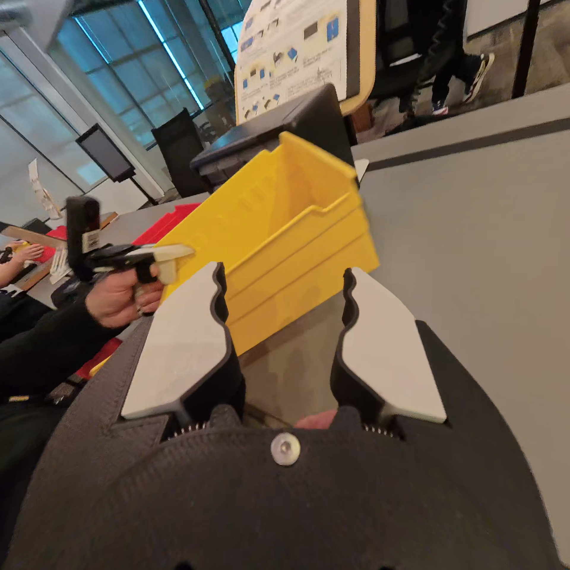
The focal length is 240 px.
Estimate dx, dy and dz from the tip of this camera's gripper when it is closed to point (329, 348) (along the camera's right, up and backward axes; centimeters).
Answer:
(5.9, -9.4, -17.5)

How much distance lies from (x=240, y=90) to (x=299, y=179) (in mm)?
438

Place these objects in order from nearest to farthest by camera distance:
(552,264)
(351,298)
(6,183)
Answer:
(351,298), (552,264), (6,183)

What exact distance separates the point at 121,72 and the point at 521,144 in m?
6.510

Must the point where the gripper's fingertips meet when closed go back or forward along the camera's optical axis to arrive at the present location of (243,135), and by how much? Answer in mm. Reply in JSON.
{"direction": "forward", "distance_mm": 258}

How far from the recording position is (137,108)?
471.3 cm

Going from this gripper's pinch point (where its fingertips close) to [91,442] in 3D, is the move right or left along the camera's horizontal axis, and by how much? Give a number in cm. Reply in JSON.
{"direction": "left", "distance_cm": 4.3}

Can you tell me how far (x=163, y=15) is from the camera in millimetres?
4789

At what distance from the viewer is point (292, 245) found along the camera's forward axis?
18.2cm

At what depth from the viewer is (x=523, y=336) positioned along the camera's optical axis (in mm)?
234

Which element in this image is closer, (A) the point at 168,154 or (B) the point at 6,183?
(A) the point at 168,154

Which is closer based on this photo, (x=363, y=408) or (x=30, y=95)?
(x=363, y=408)

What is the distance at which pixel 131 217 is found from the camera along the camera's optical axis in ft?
5.078

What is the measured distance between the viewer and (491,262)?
29.9cm

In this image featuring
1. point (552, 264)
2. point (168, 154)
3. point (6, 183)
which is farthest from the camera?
point (6, 183)

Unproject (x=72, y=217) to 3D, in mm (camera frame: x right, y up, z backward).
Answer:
(-292, 93, -329)

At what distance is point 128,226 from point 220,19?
612.6 cm

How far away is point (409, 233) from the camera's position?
391mm

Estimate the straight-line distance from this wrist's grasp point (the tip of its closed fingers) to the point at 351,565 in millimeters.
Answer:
120

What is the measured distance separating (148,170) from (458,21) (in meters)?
5.219

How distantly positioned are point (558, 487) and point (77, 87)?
6297 mm

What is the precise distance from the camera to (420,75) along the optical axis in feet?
4.543

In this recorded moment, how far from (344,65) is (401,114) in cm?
267.9

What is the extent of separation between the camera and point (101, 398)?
0.062m

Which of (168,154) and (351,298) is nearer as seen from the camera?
(351,298)

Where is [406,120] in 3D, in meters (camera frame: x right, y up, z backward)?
(0.942, 1.270, -1.852)

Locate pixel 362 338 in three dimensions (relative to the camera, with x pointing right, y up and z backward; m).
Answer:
(0.026, -0.018, -0.081)
